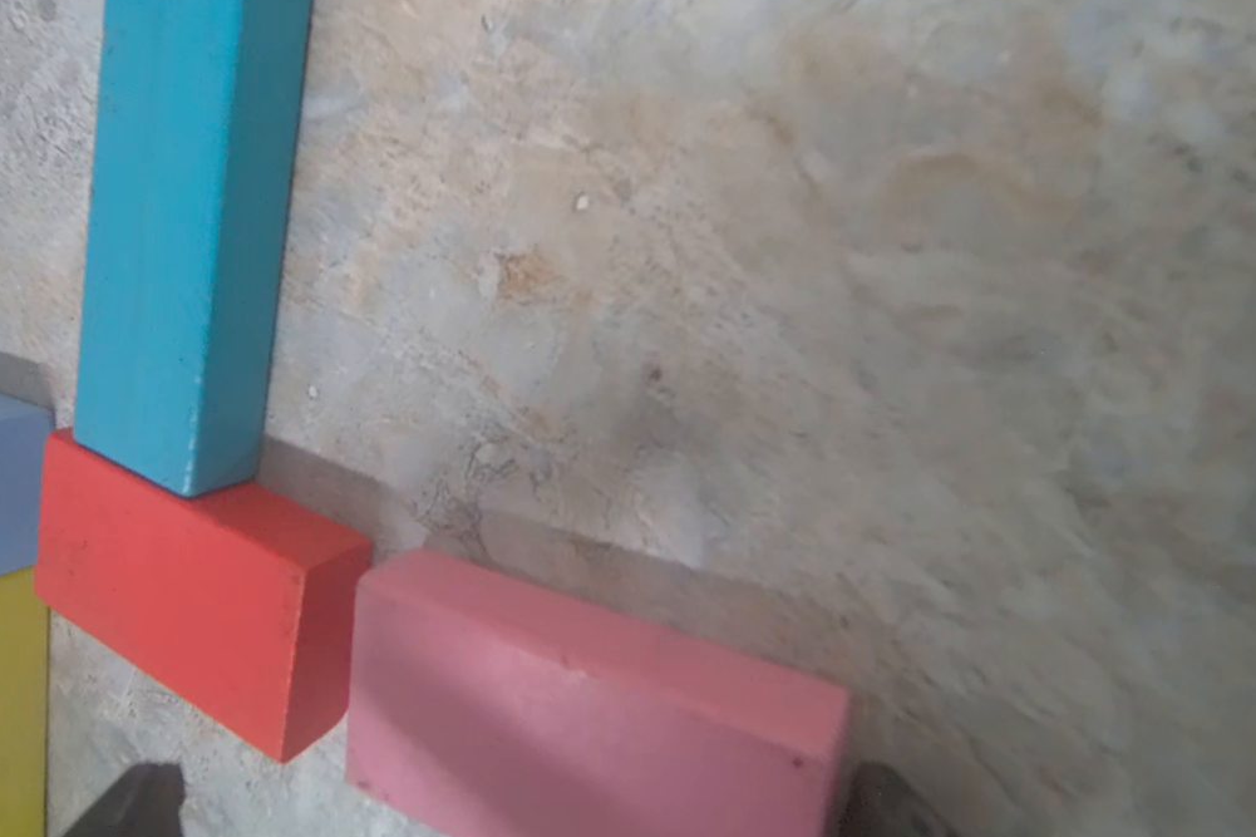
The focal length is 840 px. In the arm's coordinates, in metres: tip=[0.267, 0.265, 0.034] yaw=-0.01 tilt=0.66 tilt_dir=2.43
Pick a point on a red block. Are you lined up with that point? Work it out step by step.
Red block: at (183, 576)
Where the gripper would land if lowered straight down: (533, 772)
Gap right in the picture ≈ -0.060 m
Gap up in the picture ≈ 0.011 m
Picture right, in the arm's axes = (cos(yaw), sin(yaw)) = (cos(-0.01), sin(-0.01)) = (1.000, -0.010)
Picture up, in the arm's axes = (-sin(yaw), cos(yaw)) = (0.010, 1.000)
Move = gap right × picture right + gap up × picture up = -0.060 × (1.000, -0.010) + 0.011 × (0.010, 1.000) = (-0.060, 0.012) m
New position = tip + move = (0.267, 0.265) + (-0.060, 0.012) = (0.207, 0.277) m
Distance to move = √((-0.060)² + 0.012²) = 0.061 m
Lined up (within 0.02 m)? 0.061 ≥ 0.02, so no
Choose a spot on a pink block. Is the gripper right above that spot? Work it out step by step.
Pink block: at (587, 773)
Where the gripper would land if lowered straight down: (533, 772)
Gap right in the picture ≈ 0.007 m
Gap up in the picture ≈ 0.002 m
Picture right, in the arm's axes = (cos(yaw), sin(yaw)) = (cos(-0.01), sin(-0.01)) = (1.000, -0.010)
Picture up, in the arm's axes = (-sin(yaw), cos(yaw)) = (0.010, 1.000)
Move = gap right × picture right + gap up × picture up = 0.007 × (1.000, -0.010) + 0.002 × (0.010, 1.000) = (0.007, 0.002) m
New position = tip + move = (0.267, 0.265) + (0.007, 0.002) = (0.274, 0.267) m
Distance to move = √(0.007² + 0.002²) = 0.007 m
Lined up (within 0.02 m)? 0.007 < 0.02, so yes
